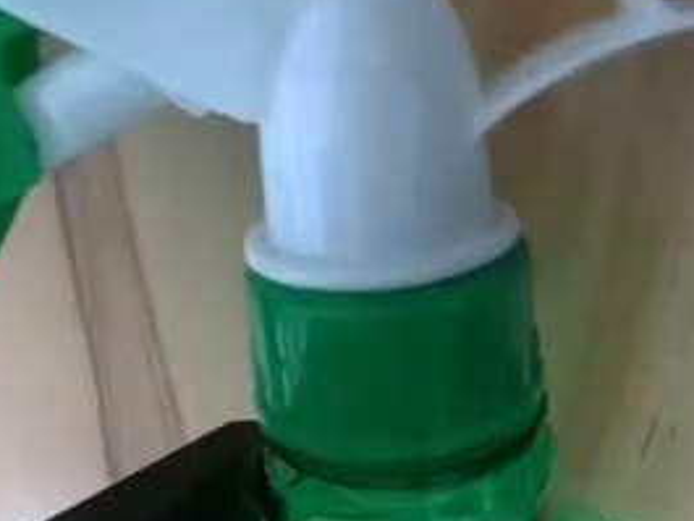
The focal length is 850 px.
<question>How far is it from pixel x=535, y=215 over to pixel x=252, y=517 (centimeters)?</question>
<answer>5 centimeters</answer>
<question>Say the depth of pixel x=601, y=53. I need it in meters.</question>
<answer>0.08 meters</answer>
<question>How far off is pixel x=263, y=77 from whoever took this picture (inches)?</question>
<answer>3 inches</answer>
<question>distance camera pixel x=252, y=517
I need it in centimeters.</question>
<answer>10 centimeters</answer>
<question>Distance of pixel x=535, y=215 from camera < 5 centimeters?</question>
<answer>nope</answer>
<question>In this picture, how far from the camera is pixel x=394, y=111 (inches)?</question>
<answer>3 inches</answer>
